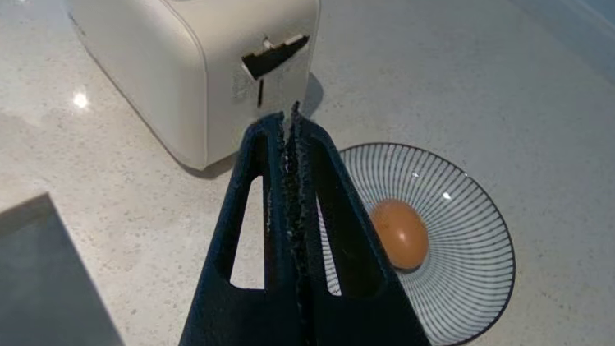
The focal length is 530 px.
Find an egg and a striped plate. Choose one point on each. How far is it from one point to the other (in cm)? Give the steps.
Egg: at (400, 228), depth ≈ 42.4 cm
Striped plate: at (458, 287), depth ≈ 43.4 cm
Difference across the image ≈ 7.2 cm
Depth difference = 43.4 - 42.4 = 1.0 cm
Straight-line distance = √(difference across the image² + depth difference²) = √(7.2² + 1.0²) = 7.3 cm
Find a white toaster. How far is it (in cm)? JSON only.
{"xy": [195, 34], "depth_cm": 35.1}
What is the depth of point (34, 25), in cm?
56.4
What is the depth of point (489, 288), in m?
0.430
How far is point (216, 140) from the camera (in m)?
0.428
